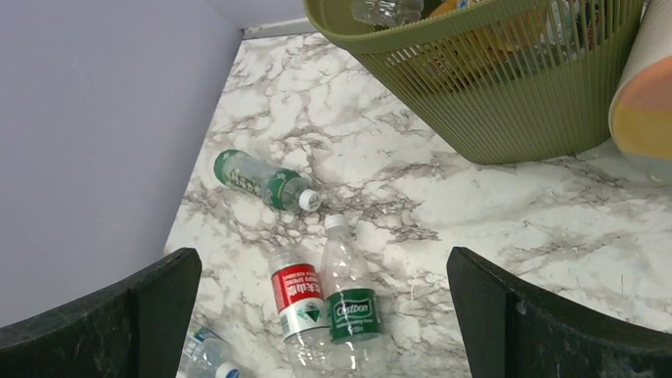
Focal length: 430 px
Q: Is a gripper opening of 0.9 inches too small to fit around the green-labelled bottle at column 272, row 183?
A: Yes
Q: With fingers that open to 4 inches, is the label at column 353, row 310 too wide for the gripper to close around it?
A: No
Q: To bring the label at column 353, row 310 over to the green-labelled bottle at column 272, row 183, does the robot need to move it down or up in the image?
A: Up
